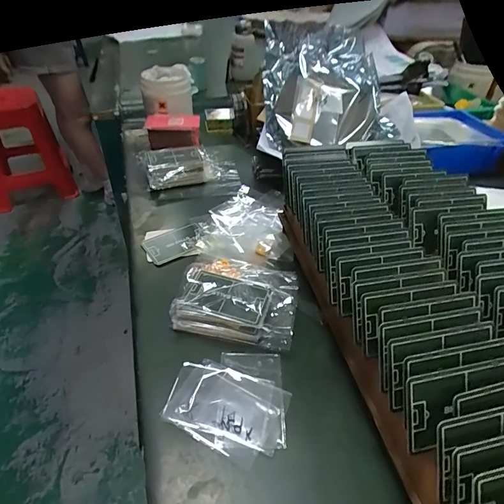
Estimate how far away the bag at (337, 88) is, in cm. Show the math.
Edges: (260, 136), (400, 136)
True size ~ 25.8 cm
Size in the image = 400 - 260 = 140 px
Focal length ~ 370 px
Depth = focal length * true size / size in the image = 370 * 25.8 / 140 = 68.2 cm
